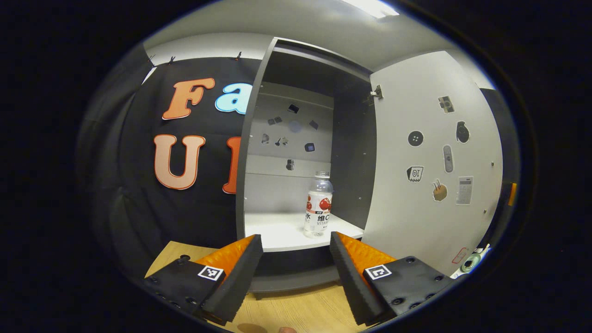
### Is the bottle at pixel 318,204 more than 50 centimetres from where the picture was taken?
No.

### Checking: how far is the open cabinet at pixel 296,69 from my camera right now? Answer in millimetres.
Somewhere near 402 millimetres.

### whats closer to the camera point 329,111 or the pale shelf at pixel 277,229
The pale shelf at pixel 277,229 is closer.

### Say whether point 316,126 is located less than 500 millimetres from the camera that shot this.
No.

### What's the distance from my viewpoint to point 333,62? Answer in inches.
It's roughly 13.6 inches from the lens.

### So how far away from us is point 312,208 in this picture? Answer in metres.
About 0.342 metres from the camera.

